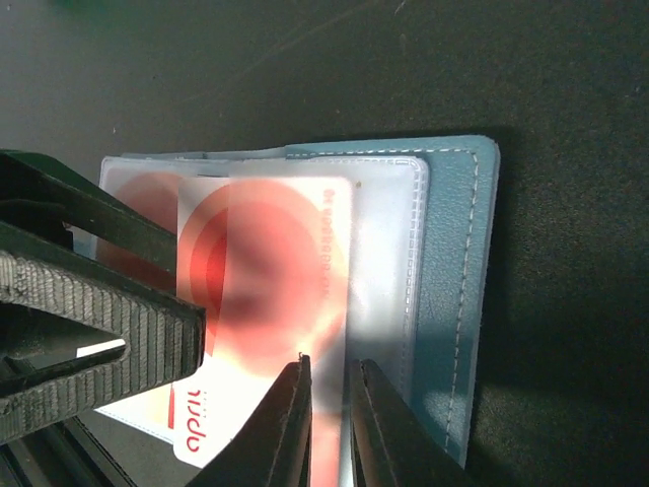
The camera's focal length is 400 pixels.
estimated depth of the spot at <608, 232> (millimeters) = 75
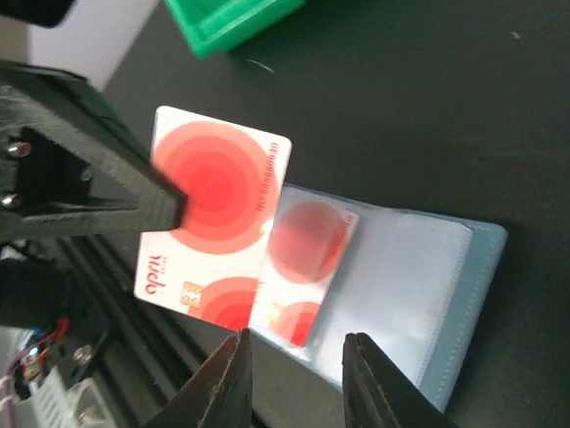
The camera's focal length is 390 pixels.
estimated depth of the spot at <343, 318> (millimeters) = 210
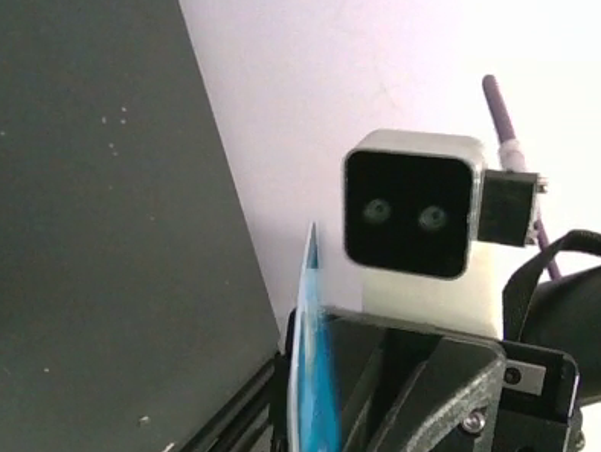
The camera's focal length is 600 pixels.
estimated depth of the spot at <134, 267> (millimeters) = 453
